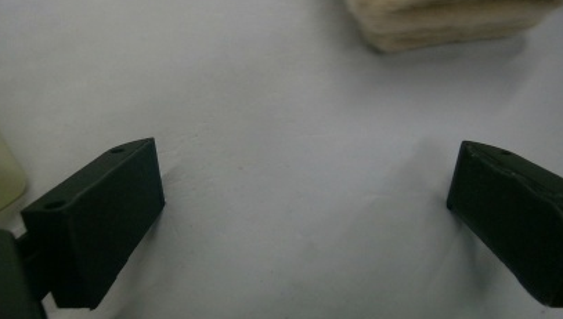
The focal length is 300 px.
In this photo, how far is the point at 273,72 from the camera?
0.388 ft

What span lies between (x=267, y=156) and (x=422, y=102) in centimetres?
6.3

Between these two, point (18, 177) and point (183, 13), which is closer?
point (18, 177)

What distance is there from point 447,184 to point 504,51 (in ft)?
0.239

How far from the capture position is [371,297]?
0.085 meters

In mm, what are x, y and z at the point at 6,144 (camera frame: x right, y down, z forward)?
(-93, -5, 102)

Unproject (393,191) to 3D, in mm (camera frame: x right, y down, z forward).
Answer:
(37, 11, 98)

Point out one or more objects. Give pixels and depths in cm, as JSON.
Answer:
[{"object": "mittens", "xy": [450, 20], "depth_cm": 10.4}]

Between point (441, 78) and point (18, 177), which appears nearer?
point (18, 177)

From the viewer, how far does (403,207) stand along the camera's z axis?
9.6 centimetres

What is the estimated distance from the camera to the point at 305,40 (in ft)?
0.412

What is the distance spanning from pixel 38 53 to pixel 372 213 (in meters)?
0.141

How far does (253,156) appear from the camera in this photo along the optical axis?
10.3 centimetres

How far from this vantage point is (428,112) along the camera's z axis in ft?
0.367

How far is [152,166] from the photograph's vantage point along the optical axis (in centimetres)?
8.2

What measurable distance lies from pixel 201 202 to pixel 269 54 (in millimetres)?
65

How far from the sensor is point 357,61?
122 mm

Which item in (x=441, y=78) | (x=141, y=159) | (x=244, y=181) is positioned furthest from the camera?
(x=441, y=78)
